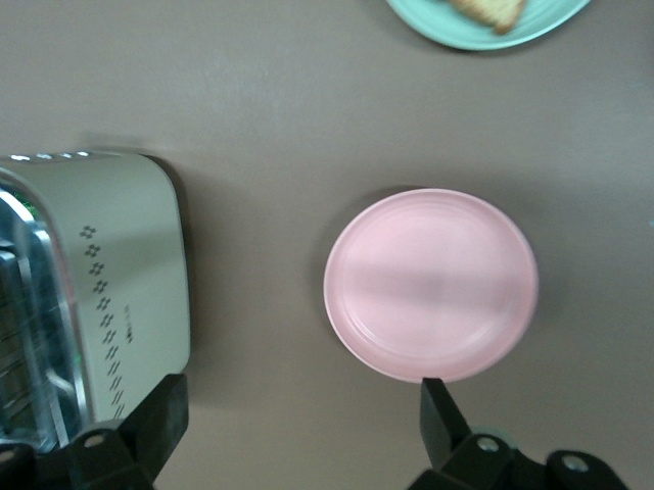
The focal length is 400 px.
How far off is the point at 139,68 from whoever took this picture in metres? Roughly is fine. Just the number.

0.37

Based on this photo, what's the distance between the point at 29,64 and the point at 373,160 in metres? Roughly is fine. Just the number.

0.35

I need to know which of the point at 373,160 and the point at 47,262 is farther from the camera.

point at 373,160

Where along the depth axis is the point at 466,433, counting from the camera in metres? Roughly is fine. Just the number.

0.11

The point at 29,64 or the point at 539,17: which one is nearer the camera?

point at 539,17

From this vantage point, how far off is the point at 326,160 in metres? Roughly is fine. Just the number.

0.38

